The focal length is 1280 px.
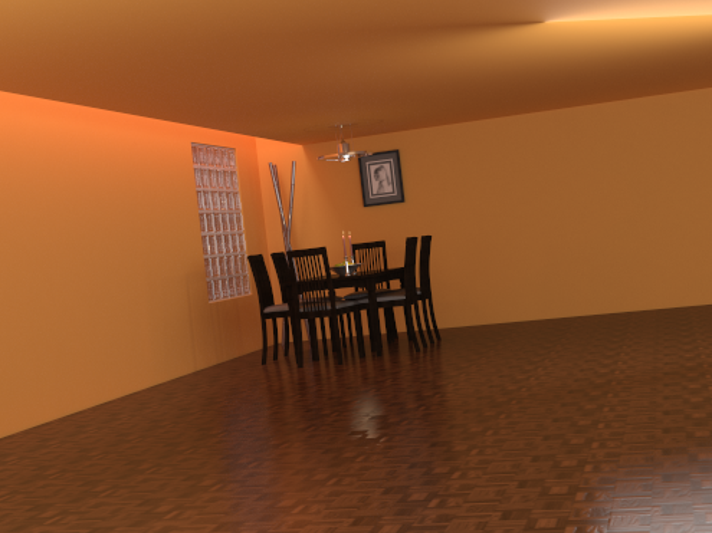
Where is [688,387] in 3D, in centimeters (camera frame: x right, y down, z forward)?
(145, 53, 579)

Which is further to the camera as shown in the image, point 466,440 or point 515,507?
point 466,440

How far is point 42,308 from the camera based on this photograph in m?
7.05

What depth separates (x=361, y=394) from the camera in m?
6.77

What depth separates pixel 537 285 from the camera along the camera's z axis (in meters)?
10.8

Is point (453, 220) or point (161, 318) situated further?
point (453, 220)

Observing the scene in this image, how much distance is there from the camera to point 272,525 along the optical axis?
12.2 feet

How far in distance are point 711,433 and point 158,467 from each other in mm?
2052

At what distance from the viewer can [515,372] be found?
7.05 m

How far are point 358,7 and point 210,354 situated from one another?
16.4 feet

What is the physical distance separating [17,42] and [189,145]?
4818 mm

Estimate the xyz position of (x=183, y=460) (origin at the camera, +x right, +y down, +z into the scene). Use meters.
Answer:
(-0.70, 0.78, 5.11)

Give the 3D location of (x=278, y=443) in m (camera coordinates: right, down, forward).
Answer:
(-0.33, 0.74, 5.33)

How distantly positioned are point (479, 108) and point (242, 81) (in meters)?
3.48

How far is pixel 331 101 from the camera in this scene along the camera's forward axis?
8118 mm

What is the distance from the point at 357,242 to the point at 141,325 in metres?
3.15

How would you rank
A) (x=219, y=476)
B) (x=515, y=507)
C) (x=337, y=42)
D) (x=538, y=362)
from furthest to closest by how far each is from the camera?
(x=538, y=362), (x=337, y=42), (x=219, y=476), (x=515, y=507)

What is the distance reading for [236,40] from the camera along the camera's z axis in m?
5.43

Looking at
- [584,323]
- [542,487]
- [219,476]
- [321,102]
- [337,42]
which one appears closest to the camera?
[542,487]

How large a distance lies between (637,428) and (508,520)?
1.44 meters

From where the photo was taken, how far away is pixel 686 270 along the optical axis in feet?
34.5

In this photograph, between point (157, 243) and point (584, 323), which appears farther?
point (584, 323)

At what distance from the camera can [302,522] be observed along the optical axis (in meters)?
3.73
